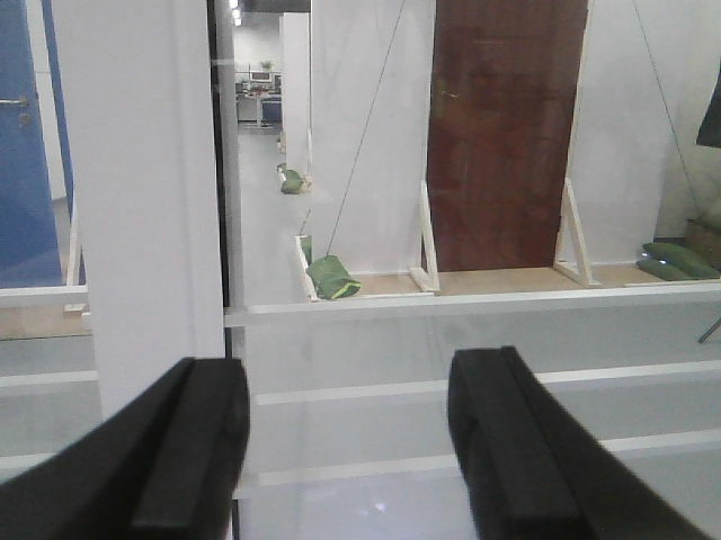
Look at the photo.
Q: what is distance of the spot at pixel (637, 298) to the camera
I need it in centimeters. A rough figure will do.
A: approximately 41 centimeters
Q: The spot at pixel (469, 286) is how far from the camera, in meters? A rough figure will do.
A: approximately 0.40 meters
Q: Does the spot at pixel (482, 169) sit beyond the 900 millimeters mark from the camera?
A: no
